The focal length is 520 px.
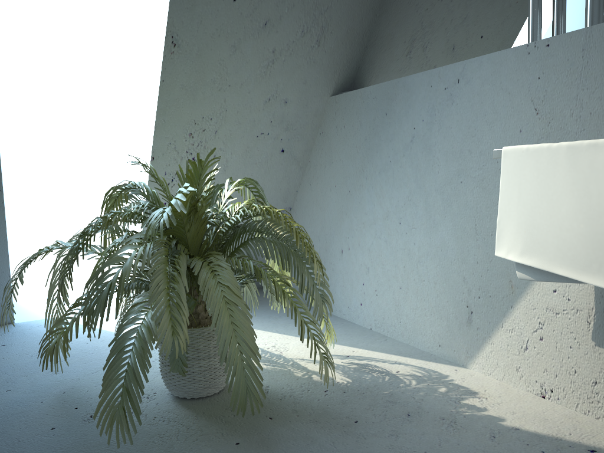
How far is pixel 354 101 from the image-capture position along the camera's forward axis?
2.68 meters

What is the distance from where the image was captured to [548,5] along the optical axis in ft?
6.03

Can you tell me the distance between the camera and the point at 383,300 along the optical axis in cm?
258

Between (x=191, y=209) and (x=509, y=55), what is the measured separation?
4.06 feet

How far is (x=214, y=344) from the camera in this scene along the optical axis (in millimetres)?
1873

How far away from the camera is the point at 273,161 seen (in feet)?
9.90

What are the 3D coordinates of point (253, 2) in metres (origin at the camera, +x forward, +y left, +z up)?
(2.34, 0.22, 1.00)

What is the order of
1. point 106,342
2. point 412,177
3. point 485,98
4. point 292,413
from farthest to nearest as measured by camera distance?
point 106,342 → point 412,177 → point 485,98 → point 292,413

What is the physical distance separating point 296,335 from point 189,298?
39.0 inches

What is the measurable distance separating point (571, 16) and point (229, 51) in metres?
1.43

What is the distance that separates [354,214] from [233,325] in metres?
1.34

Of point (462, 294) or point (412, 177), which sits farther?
point (412, 177)

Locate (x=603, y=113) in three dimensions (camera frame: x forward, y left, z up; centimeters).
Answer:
(158, -91, 34)

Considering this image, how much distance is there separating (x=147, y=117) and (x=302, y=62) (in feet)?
2.76

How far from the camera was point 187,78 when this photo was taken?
2453mm

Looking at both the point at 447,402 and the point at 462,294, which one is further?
the point at 462,294

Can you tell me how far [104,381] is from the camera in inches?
54.0

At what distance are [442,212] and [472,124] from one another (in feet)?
1.26

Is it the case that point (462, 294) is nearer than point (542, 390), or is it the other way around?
point (542, 390)

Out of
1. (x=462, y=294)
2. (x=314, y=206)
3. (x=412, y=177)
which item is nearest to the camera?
(x=462, y=294)

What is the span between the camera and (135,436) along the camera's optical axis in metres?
1.63

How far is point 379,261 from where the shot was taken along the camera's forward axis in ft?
8.50

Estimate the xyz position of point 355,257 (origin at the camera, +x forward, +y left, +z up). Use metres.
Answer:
(2.77, -0.28, -0.16)
